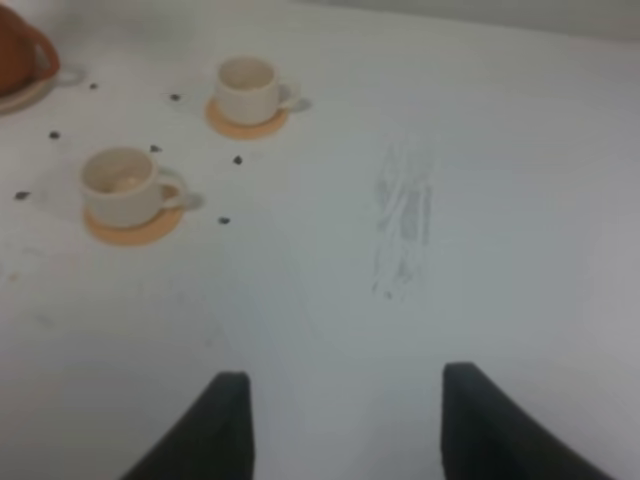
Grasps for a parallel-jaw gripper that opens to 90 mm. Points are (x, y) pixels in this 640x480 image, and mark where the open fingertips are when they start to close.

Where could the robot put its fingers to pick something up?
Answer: [[70, 209], [190, 184]]

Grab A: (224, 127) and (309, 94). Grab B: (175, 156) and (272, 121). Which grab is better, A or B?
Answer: A

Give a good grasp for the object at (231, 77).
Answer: [[221, 123], [306, 94]]

